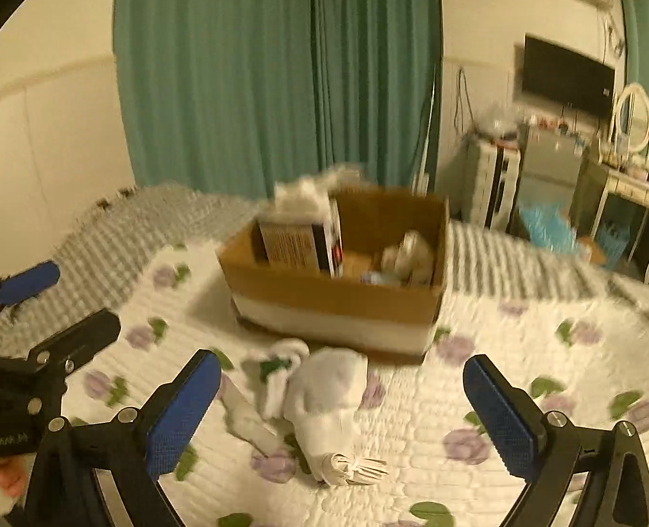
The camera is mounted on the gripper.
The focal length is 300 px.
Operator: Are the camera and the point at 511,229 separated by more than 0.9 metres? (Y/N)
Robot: Y.
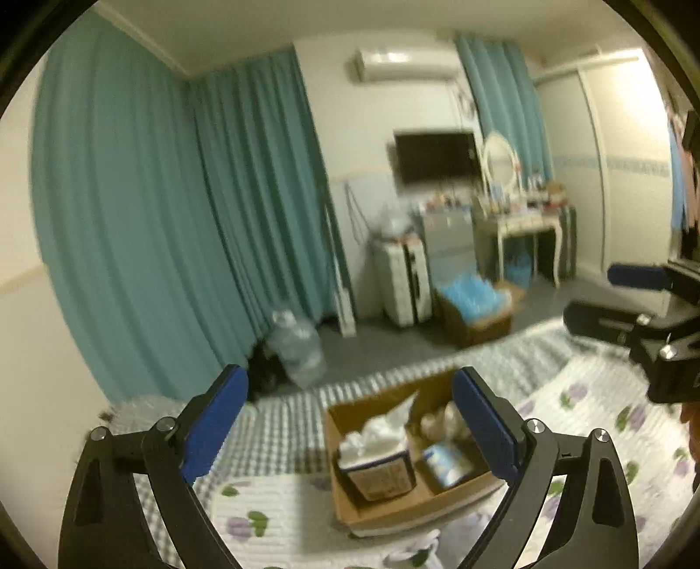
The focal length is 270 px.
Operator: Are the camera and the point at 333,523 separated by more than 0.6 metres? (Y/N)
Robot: N.
